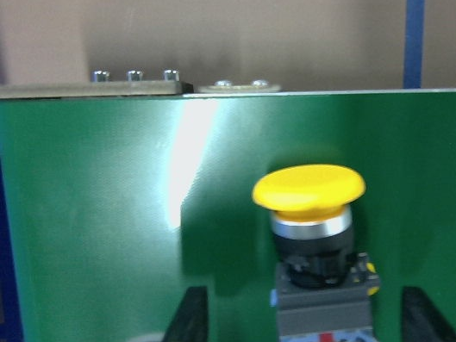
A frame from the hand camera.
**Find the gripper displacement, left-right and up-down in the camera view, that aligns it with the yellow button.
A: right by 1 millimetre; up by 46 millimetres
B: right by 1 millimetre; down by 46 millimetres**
A

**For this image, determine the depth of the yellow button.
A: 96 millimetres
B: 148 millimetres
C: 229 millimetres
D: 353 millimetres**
B

